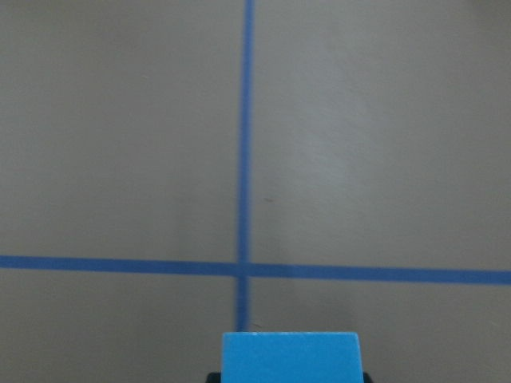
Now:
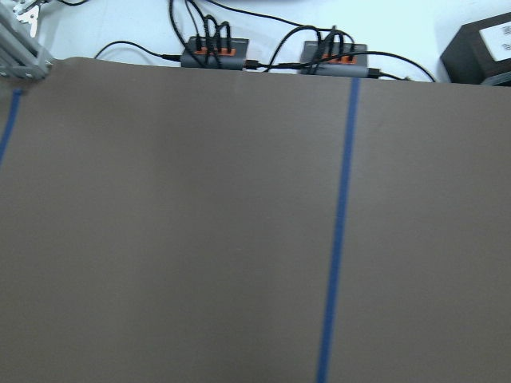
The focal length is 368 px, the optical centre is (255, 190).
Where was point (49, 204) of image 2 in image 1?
out of view
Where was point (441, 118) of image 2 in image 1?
out of view
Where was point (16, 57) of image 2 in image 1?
out of view
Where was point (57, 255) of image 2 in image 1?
out of view
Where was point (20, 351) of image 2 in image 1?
out of view
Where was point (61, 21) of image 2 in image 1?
out of view
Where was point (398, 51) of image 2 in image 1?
out of view
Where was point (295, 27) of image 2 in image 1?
out of view
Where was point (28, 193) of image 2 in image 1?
out of view
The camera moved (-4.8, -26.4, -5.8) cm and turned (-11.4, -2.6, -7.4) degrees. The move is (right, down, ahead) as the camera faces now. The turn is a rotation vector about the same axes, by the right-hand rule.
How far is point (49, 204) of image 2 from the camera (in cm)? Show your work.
Same point in image 1: out of view, so can't triangulate
Depth by eye ≈ 41.1 cm
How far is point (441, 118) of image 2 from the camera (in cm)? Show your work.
Same point in image 1: out of view, so can't triangulate
Depth by eye ≈ 41.5 cm
